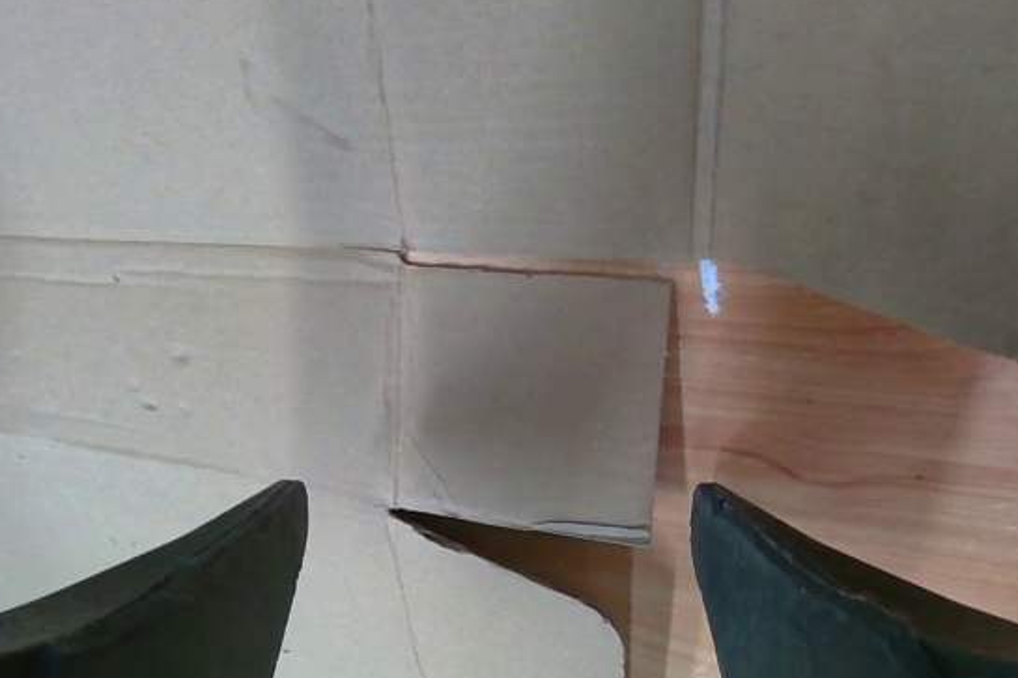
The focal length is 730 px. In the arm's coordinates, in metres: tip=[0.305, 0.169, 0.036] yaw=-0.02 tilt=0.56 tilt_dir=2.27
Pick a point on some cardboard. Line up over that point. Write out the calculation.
Cardboard: at (858, 127)
Going straight down, the gripper lands at: (506, 454)
Offset right in the picture ≈ 0.059 m
Offset up in the picture ≈ 0.072 m
Picture right, in the arm's axes = (cos(yaw), sin(yaw)) = (cos(-0.02), sin(-0.02)) = (1.000, -0.020)
Picture up, in the arm's axes = (-sin(yaw), cos(yaw)) = (0.020, 1.000)
Move = offset right × picture right + offset up × picture up = 0.059 × (1.000, -0.020) + 0.072 × (0.020, 1.000) = (0.060, 0.071) m
Target = tip + move = (0.305, 0.169) + (0.060, 0.071) = (0.365, 0.240) m
Distance to move = √(0.060² + 0.071²) = 0.093 m
Lined up before moving (within 0.02 m)? 0.093 ≥ 0.02, so no
